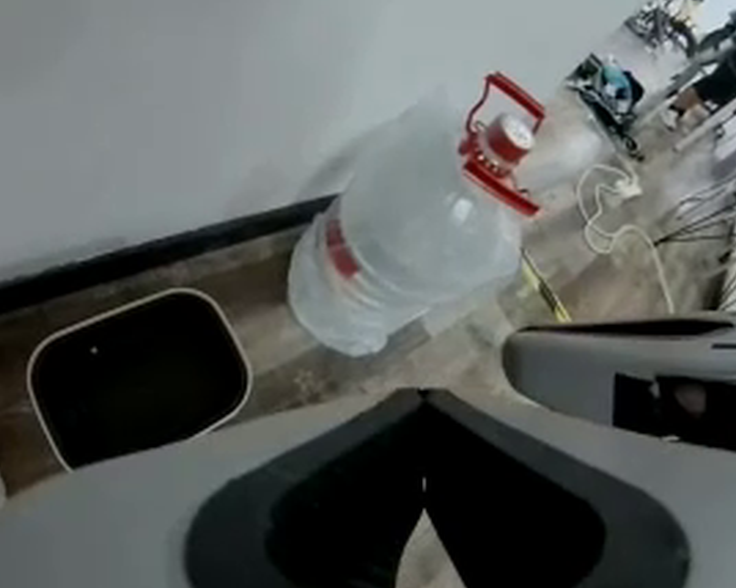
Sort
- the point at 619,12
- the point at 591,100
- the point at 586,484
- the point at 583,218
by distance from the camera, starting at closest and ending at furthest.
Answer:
the point at 586,484
the point at 619,12
the point at 583,218
the point at 591,100

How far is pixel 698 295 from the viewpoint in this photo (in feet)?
5.766

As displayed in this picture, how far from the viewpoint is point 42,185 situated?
1.211ft

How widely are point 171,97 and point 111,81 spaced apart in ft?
0.213

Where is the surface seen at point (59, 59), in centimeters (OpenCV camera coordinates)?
(-24.7, -16.5, 25.0)

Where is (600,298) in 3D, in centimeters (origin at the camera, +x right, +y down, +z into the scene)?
(78.0, 4.1, 128.9)

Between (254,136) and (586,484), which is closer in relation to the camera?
(586,484)

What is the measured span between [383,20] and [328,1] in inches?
3.25

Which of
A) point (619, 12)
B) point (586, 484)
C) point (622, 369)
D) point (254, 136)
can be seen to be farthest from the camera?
point (619, 12)

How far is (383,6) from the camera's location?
36.0 centimetres

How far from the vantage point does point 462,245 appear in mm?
501

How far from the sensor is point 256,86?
398mm

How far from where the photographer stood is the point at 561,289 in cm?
120.9

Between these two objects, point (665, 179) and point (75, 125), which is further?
point (665, 179)

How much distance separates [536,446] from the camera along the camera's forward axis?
8.1 centimetres

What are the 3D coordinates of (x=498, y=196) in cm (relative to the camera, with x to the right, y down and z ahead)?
(14.1, -10.2, 42.1)

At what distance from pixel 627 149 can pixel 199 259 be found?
85.43 inches

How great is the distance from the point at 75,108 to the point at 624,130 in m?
2.422

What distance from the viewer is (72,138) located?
0.336 meters

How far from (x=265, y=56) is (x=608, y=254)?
1460mm

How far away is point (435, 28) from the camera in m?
0.432

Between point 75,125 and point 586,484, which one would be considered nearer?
point 586,484

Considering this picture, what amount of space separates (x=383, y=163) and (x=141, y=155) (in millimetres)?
298
